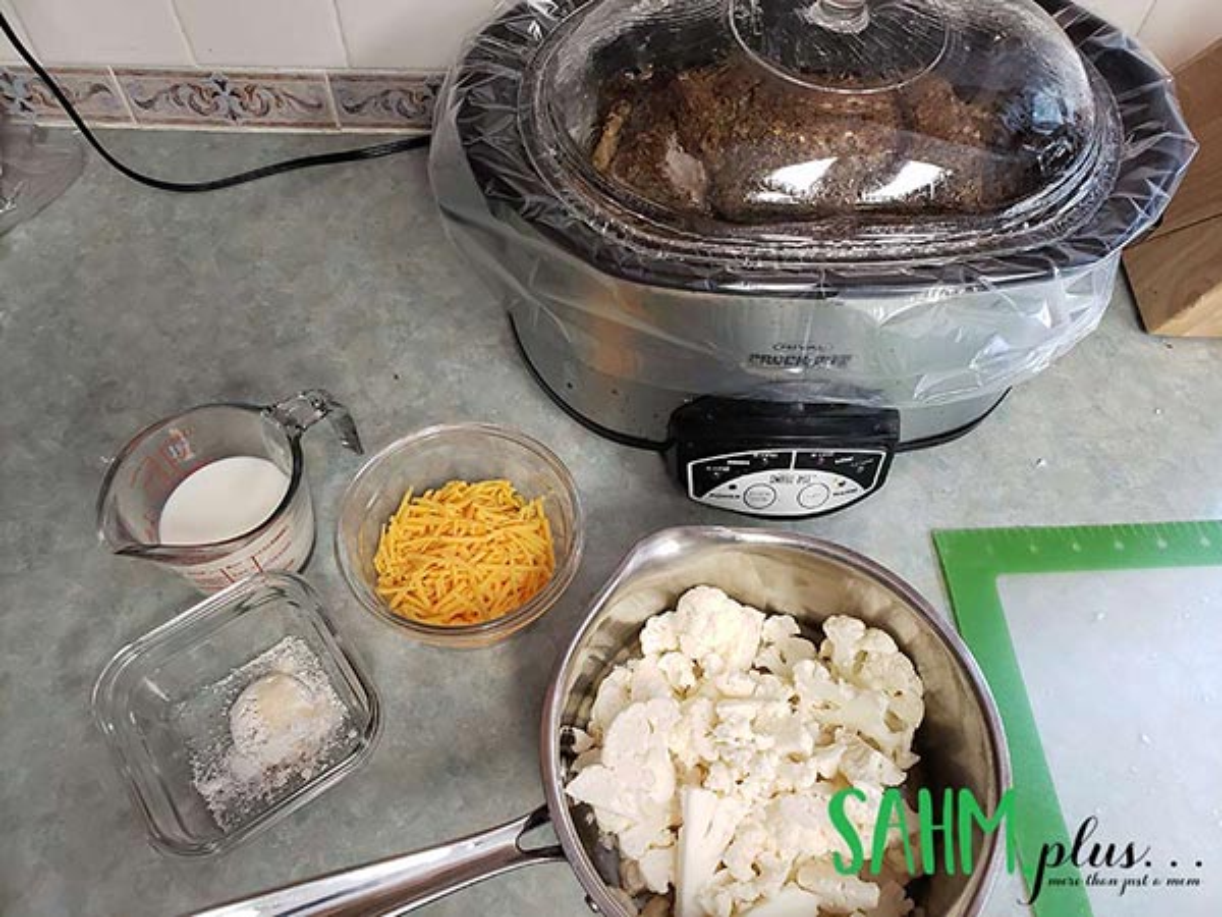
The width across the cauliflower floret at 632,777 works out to 4.3 cm.
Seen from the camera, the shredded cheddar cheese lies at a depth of 83.5 cm.
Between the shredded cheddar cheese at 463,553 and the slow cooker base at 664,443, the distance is 12.2 cm.
